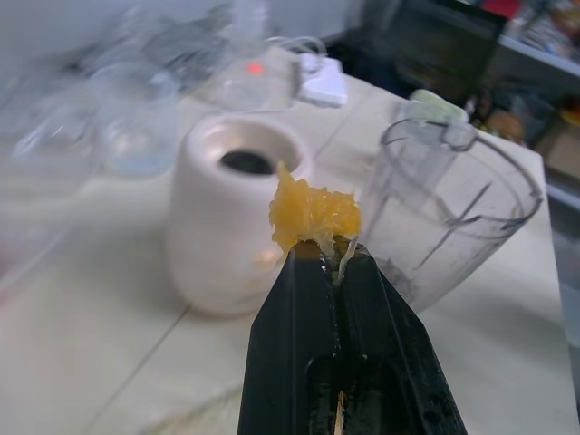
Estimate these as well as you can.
### Do you have the orange segments in sight? Yes or no?
yes

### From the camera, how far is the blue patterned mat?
not visible

